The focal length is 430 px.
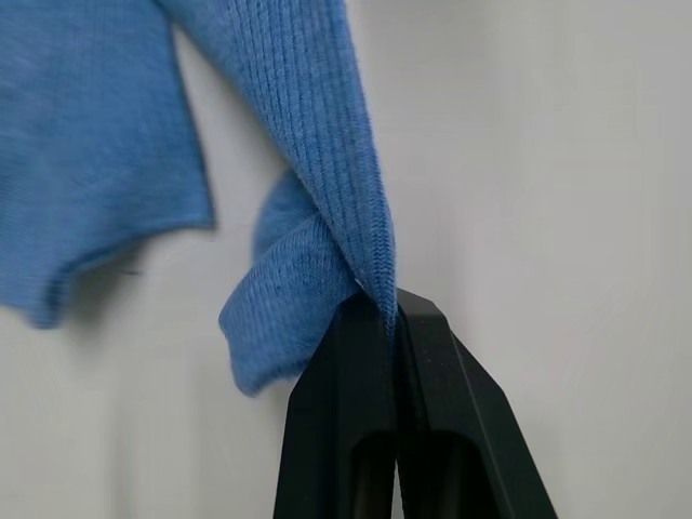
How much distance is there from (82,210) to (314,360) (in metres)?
0.093

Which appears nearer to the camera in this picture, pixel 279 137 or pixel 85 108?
pixel 279 137

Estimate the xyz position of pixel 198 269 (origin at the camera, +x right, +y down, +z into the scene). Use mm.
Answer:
(-45, 4, 131)

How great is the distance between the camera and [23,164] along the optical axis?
124mm

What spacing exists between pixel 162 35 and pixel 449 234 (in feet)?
0.374

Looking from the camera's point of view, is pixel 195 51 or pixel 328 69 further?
pixel 195 51

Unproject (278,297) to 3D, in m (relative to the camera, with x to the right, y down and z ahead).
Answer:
(-0.015, 0.009, 0.093)

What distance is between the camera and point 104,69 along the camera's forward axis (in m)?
0.128

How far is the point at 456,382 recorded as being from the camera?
6.4 cm

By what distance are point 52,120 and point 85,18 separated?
0.111 ft

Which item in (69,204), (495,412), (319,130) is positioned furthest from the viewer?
(69,204)

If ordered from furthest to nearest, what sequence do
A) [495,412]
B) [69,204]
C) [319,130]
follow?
1. [69,204]
2. [319,130]
3. [495,412]

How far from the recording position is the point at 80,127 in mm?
125

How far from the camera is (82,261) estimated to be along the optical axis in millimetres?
119

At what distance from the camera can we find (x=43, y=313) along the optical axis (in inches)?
4.50

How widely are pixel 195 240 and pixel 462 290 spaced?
0.290 ft

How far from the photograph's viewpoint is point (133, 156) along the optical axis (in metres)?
0.127

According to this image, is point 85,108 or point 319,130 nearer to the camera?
point 319,130

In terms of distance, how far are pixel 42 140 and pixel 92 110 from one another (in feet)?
0.056

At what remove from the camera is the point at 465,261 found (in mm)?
143

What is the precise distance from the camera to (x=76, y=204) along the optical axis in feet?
0.400

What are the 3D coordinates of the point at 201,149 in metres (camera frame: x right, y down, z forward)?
(-0.046, -0.035, 0.135)

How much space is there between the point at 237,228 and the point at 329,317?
0.057 metres
